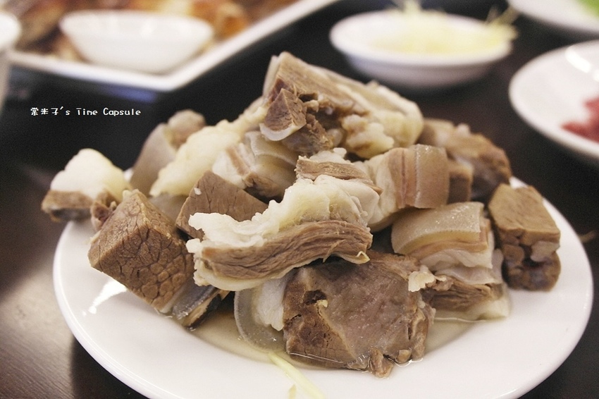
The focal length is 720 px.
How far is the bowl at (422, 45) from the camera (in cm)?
43.9
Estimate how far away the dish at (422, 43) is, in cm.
43.9
